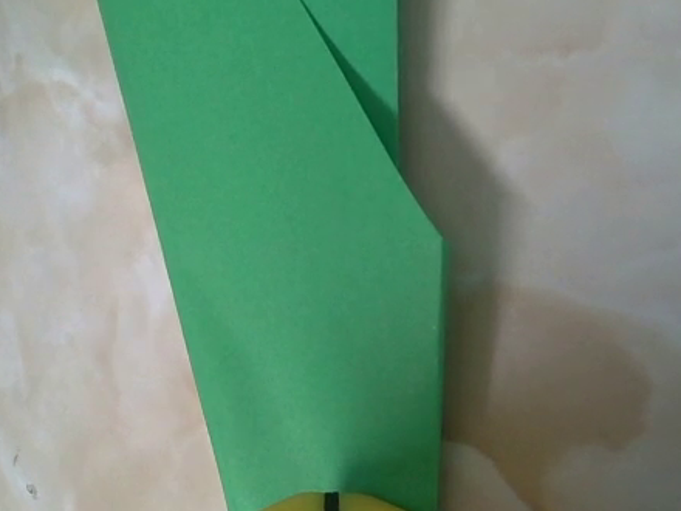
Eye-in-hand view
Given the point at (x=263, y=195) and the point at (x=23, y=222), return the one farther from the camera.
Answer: The more distant is the point at (x=23, y=222).
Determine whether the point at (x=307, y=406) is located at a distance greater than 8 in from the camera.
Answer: no
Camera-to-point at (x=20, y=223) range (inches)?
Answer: The point at (x=20, y=223) sits about 5.7 in away.
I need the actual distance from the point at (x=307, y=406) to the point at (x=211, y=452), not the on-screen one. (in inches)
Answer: Around 1.1 in.
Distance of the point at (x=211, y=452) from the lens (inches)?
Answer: 4.3 in from the camera.
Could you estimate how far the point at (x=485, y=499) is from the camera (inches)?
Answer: Estimated at 3.1 in.
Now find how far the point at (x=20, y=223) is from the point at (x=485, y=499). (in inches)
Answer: About 4.8 in apart.
